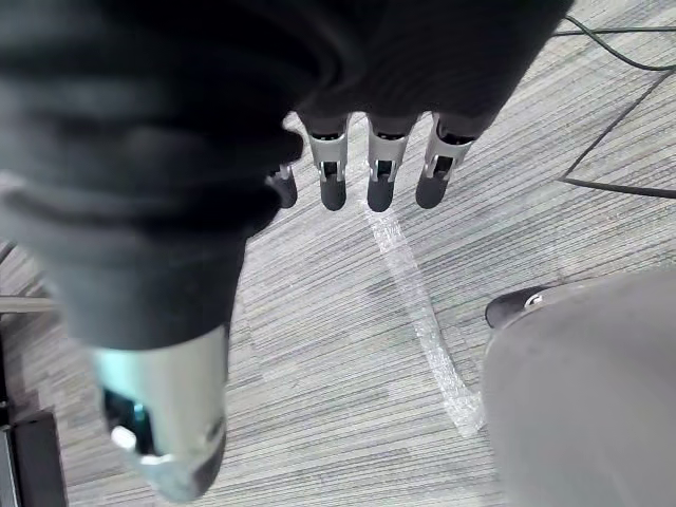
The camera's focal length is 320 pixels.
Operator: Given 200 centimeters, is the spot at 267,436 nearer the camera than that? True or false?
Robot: True
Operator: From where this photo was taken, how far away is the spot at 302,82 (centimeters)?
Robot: Roughly 5.7 centimeters.
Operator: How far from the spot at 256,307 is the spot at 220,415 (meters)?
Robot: 0.729 meters
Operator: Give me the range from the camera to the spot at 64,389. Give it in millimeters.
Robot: Approximately 1119 millimeters.
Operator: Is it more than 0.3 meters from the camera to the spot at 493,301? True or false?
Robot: True
